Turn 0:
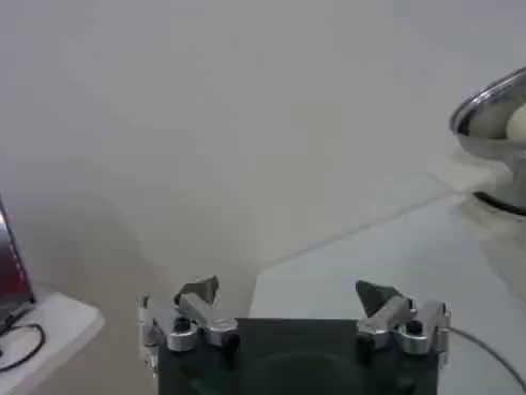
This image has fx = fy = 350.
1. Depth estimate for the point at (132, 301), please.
90.3 centimetres
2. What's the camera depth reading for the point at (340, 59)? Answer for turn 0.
63.4 centimetres
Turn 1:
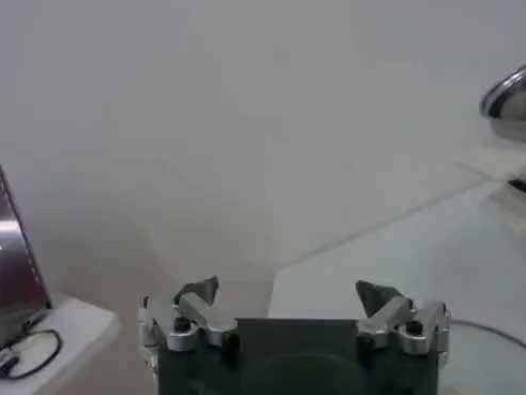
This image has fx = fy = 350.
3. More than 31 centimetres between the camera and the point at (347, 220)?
yes
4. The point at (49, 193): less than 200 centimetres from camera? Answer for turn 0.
yes
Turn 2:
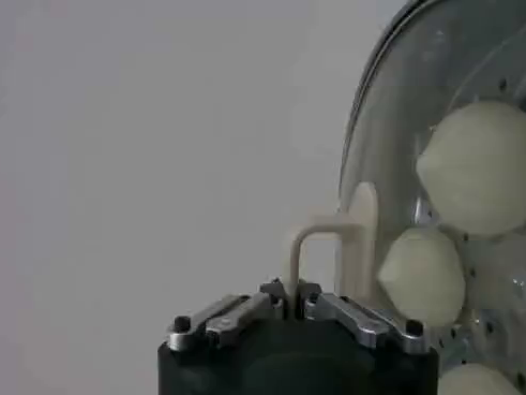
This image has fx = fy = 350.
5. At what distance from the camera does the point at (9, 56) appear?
43.6 centimetres
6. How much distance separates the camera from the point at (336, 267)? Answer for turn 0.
66.8 centimetres
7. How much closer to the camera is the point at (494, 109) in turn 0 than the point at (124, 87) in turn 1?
26.9 centimetres
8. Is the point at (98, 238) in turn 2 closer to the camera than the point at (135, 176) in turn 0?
yes
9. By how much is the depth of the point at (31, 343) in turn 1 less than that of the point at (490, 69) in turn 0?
9.0 centimetres
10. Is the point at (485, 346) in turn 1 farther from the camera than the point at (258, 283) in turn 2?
no
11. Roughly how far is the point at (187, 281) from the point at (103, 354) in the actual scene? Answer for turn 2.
17.7 centimetres
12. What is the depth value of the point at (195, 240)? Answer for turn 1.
80.3 centimetres
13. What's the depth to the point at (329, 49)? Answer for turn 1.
61.8 centimetres
